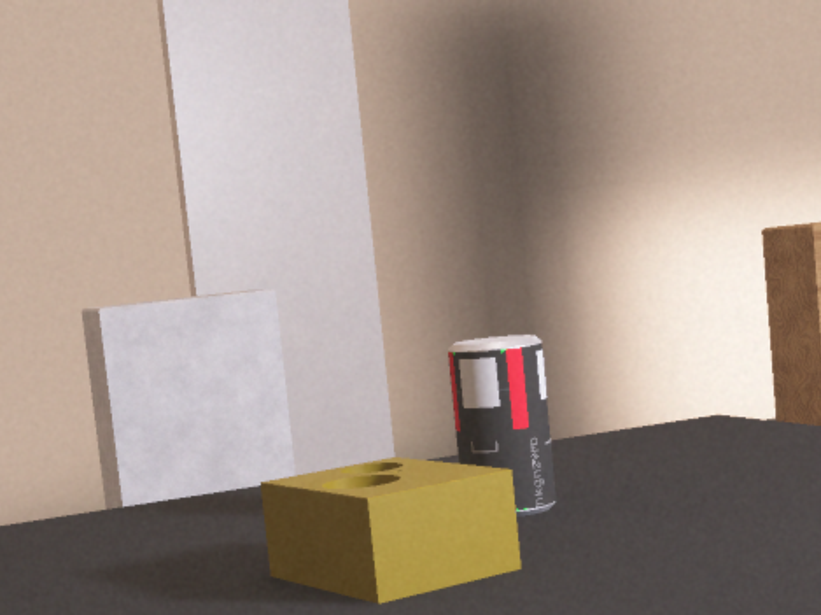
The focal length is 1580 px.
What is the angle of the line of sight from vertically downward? Around 88°
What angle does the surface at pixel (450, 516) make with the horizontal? Around 90°
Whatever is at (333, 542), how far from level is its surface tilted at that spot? Around 90°
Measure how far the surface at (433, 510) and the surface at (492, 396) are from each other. Around 21 centimeters
